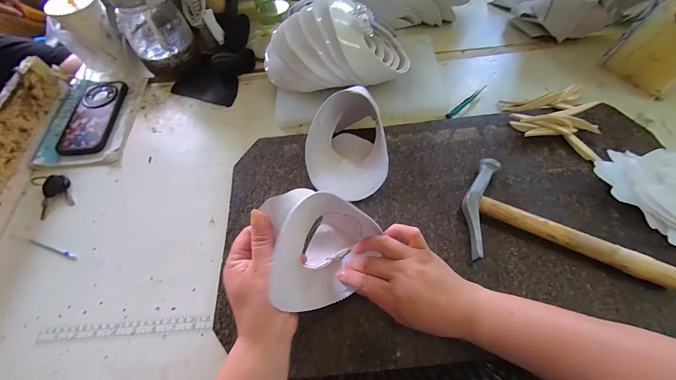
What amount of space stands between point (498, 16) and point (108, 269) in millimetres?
851

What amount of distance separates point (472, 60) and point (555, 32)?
0.512 ft

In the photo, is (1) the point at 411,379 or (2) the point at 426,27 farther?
(2) the point at 426,27

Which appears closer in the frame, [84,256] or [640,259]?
[640,259]

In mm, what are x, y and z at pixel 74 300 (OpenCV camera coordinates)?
(-354, 149, 383)

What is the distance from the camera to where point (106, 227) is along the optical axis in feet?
1.418

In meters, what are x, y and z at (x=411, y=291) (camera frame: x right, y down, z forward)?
(0.069, 0.095, 0.268)

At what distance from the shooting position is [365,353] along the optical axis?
319mm

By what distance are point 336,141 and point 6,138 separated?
0.520m

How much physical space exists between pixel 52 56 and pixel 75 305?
59.7 centimetres

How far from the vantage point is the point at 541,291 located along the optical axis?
337 mm

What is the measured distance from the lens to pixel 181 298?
37.7cm

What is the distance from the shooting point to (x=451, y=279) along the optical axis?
283 mm

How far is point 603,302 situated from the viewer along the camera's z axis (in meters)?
0.328

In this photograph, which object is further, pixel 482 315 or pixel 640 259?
pixel 640 259

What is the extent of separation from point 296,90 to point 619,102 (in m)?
0.539

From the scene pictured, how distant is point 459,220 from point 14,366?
583 millimetres

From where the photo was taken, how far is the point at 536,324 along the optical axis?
256 millimetres

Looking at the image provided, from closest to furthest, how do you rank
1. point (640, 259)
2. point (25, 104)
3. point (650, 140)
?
point (640, 259)
point (650, 140)
point (25, 104)

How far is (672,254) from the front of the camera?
0.339m

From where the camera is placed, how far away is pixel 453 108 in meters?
0.492

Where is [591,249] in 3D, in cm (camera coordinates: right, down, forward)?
(30.1, 7.0, 33.9)

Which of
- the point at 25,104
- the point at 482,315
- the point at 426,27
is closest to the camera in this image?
the point at 482,315
